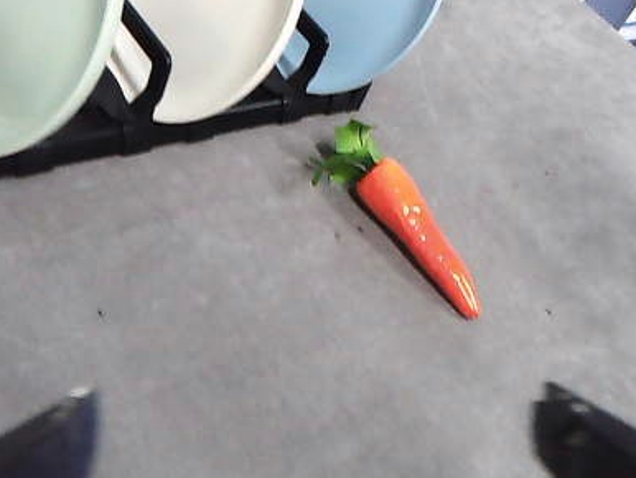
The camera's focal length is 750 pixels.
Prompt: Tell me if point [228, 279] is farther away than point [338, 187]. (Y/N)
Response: N

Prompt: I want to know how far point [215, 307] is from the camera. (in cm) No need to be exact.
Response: 48

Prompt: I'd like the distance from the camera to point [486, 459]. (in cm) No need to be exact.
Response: 47

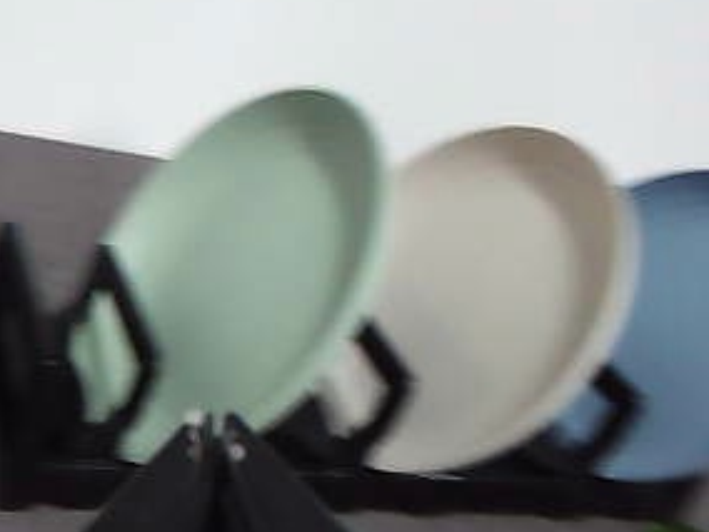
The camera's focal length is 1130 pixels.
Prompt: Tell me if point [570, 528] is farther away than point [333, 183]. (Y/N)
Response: Y

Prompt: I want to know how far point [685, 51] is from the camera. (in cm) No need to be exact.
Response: 103

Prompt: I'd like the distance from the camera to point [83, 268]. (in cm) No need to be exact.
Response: 72

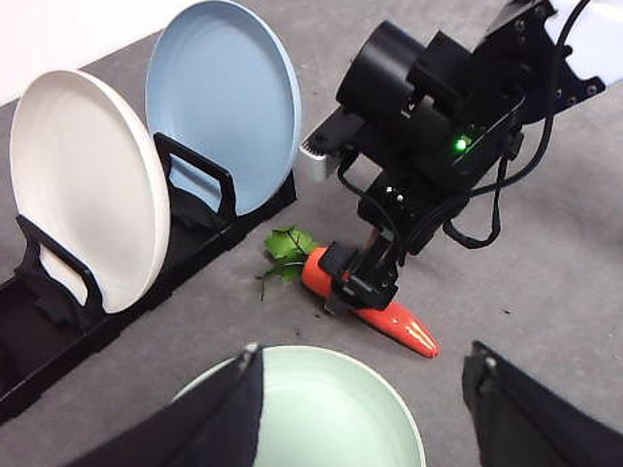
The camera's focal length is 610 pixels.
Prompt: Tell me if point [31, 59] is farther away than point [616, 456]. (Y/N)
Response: Y

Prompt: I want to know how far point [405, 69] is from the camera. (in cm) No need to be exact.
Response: 37

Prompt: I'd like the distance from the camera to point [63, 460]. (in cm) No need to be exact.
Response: 48

